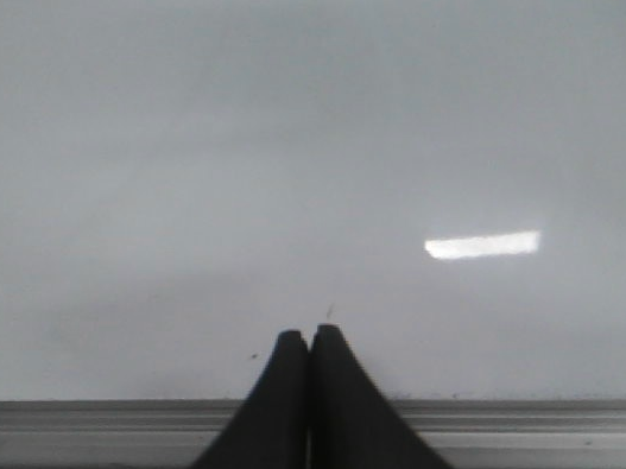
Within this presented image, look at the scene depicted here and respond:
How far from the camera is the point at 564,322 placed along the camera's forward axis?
15.3cm

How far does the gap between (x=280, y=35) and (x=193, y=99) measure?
30 millimetres

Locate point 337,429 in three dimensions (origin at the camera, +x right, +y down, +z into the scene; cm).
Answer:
(0.3, 2.6, 7.9)

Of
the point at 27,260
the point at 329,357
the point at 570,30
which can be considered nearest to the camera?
the point at 329,357

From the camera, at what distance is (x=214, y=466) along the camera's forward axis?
7.1 centimetres

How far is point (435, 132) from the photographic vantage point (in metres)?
0.15

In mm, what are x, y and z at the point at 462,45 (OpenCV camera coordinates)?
(39, -49, 150)

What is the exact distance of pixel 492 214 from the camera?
0.15 m

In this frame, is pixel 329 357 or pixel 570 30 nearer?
pixel 329 357

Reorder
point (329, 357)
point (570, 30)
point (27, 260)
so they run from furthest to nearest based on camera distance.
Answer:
1. point (27, 260)
2. point (570, 30)
3. point (329, 357)

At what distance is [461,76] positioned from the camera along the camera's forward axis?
151 mm

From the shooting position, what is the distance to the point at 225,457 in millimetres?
73

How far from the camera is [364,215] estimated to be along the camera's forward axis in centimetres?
15.8

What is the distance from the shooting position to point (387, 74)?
0.503 ft

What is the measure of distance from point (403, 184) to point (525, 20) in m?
0.05

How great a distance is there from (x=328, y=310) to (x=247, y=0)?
87 mm

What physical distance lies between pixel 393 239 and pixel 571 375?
0.188ft

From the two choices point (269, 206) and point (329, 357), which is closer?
point (329, 357)

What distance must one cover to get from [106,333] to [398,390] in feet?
0.28

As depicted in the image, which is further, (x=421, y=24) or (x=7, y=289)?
(x=7, y=289)

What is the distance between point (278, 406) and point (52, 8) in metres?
0.14

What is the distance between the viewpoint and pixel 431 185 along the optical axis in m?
0.15

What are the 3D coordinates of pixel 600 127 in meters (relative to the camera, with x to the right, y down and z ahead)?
(0.073, -0.027, 0.148)
